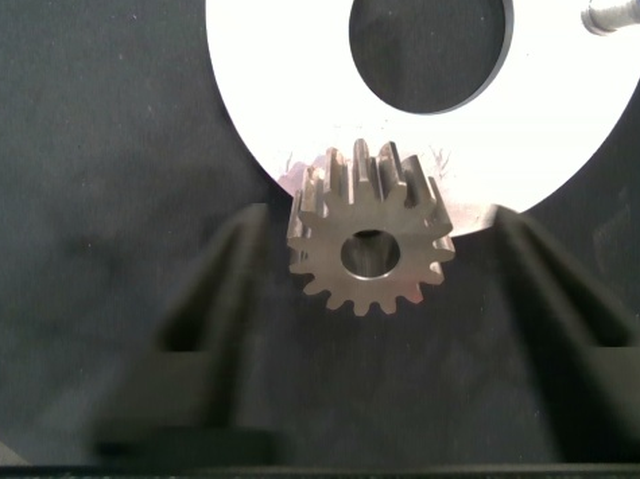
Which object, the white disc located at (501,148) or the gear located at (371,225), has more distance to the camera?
the white disc
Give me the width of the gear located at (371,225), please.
0.040 m
